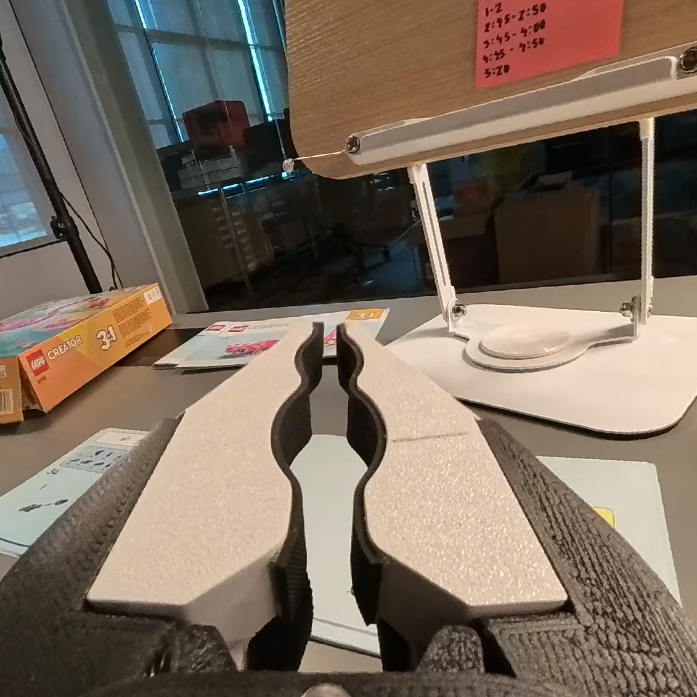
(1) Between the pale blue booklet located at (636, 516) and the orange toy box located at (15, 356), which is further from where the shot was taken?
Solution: orange toy box
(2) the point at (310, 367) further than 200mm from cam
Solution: no
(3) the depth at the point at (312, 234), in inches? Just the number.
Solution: 179.6
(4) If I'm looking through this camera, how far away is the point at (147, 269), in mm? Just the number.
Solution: 3520
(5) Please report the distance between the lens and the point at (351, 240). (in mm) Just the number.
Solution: 4277
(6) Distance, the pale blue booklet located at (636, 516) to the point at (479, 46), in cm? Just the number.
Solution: 27.3
